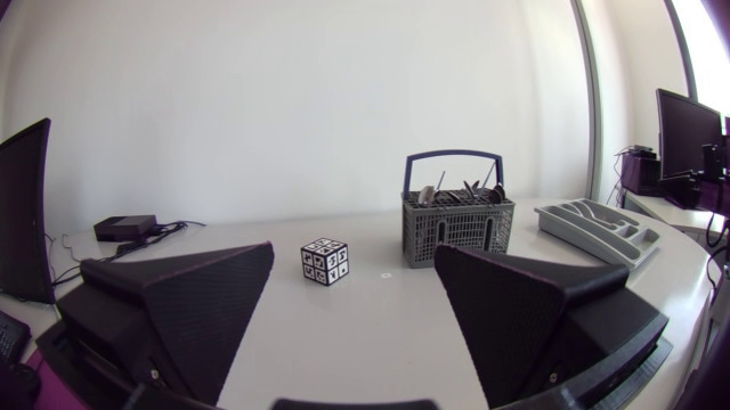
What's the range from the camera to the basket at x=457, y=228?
The depth is 0.450 meters.
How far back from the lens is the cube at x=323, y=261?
It's roughly 0.416 meters from the lens.
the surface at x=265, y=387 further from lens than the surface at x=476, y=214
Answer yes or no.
No.
